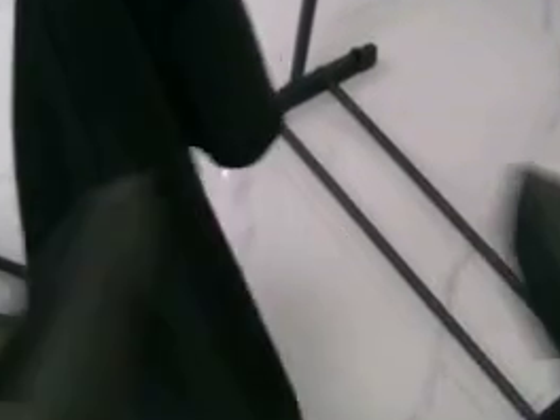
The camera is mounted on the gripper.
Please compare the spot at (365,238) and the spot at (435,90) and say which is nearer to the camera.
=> the spot at (365,238)
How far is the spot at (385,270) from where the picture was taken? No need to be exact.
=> approx. 116 cm
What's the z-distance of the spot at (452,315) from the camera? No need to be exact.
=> approx. 113 cm
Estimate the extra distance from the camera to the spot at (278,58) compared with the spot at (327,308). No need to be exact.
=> approx. 25 cm
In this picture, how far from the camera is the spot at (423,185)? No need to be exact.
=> approx. 125 cm
